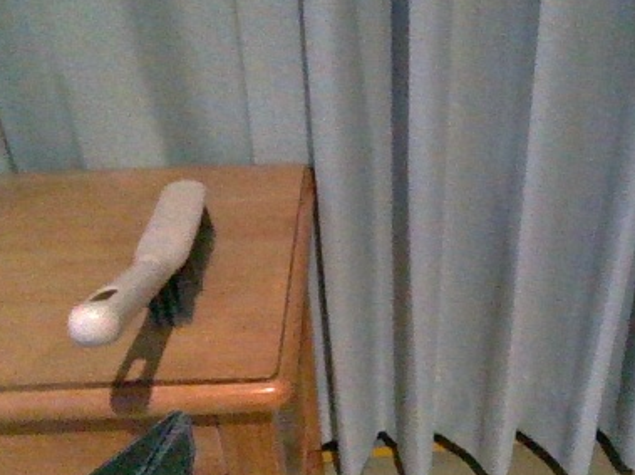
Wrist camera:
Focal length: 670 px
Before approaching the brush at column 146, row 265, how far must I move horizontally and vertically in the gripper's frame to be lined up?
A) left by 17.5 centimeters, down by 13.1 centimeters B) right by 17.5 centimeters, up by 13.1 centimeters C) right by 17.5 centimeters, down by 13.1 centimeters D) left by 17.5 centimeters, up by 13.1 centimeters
A) left by 17.5 centimeters, down by 13.1 centimeters

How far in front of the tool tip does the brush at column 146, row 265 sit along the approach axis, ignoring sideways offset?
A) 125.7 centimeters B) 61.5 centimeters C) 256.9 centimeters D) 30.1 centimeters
D) 30.1 centimeters

